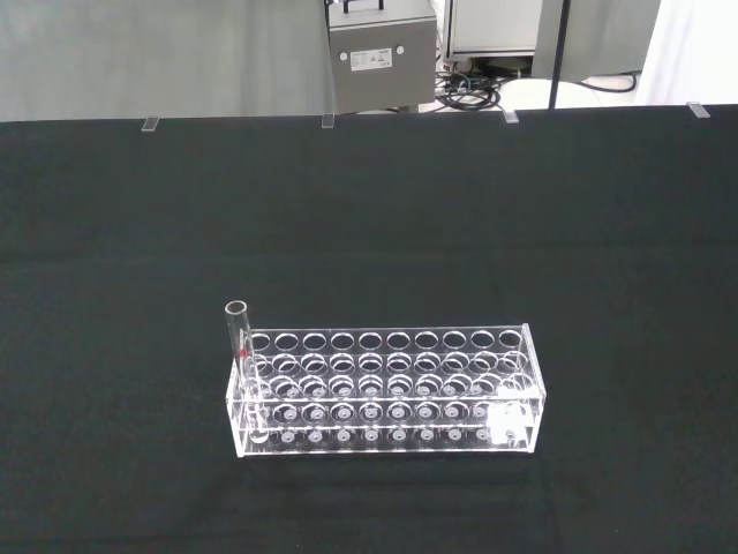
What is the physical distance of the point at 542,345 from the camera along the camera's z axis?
2.278 feet

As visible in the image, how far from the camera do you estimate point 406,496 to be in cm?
56.6

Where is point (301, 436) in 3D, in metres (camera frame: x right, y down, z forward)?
(-0.060, 0.135, 0.599)

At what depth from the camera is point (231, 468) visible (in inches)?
23.12

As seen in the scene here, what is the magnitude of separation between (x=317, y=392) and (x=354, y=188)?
0.38m

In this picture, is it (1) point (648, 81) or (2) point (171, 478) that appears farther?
(1) point (648, 81)

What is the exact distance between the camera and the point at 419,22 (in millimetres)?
1899

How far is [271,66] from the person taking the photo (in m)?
1.75

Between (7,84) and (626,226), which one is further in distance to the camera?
(7,84)

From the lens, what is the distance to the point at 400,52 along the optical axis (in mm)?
1936

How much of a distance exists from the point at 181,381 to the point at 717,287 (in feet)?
1.85

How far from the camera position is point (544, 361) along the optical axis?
679 millimetres

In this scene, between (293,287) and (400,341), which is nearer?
(400,341)

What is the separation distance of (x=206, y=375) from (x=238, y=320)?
172 mm

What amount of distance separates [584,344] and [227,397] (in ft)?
1.16

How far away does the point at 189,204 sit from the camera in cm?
88.1

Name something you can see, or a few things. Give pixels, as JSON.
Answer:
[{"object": "clear rack", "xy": [386, 394]}]

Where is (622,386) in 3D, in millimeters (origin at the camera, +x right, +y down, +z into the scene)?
(231, 100, 656)
